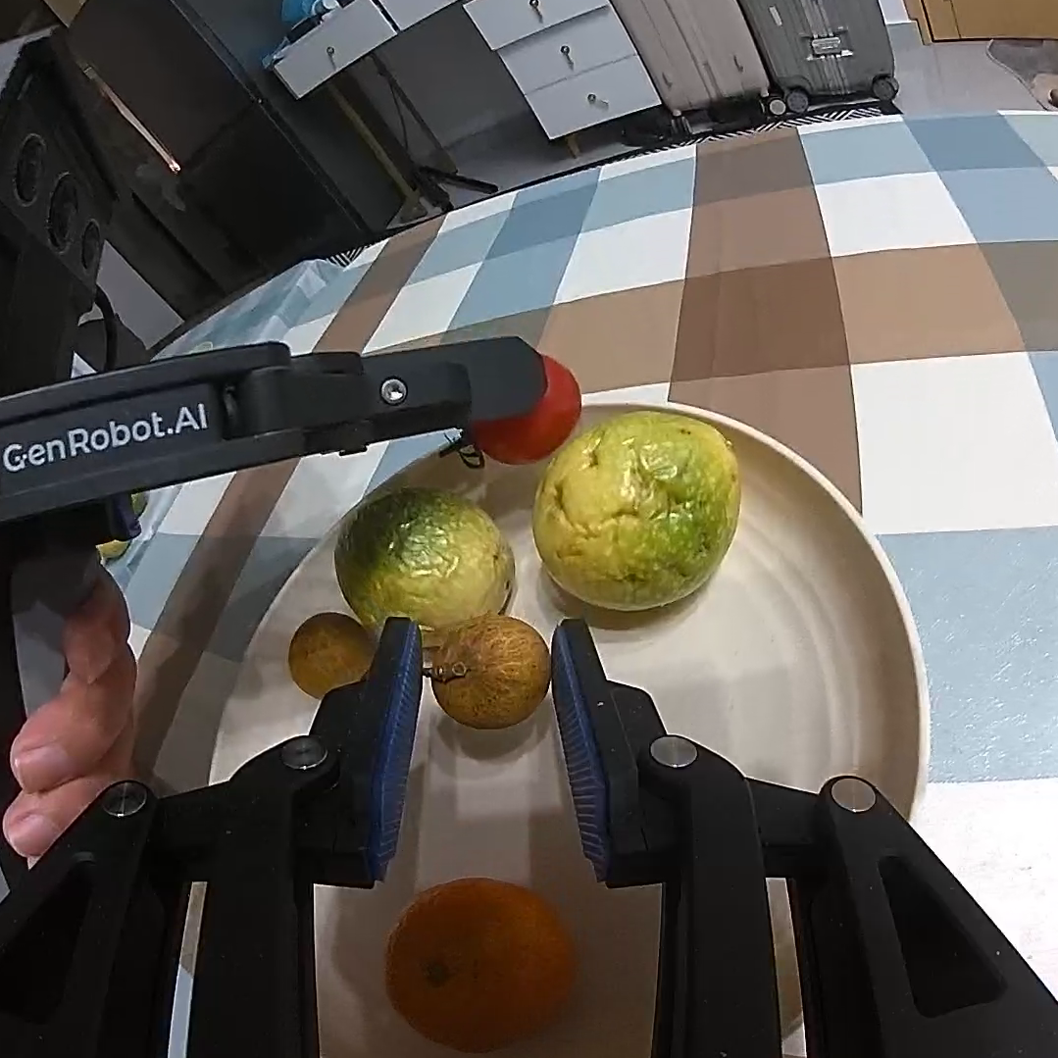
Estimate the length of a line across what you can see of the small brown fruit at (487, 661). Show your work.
True size ≈ 2.5 cm
Edges: (485, 615), (490, 730)
Size in pixels = √((490 - 485)² + (730 - 615)²) = 115 px
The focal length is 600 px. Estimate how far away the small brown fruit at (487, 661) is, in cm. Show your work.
Distance = focal length × true size / size in pixels = 600 × 2.5 / 115 = 13.0 cm
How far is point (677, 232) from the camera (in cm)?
26.2
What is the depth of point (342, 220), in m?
1.866
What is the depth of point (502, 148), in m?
1.867
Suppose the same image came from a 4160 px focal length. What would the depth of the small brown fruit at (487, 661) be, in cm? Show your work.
Distance = focal length × true size / size in pixels = 4160 × 2.5 / 115 = 90.4 cm
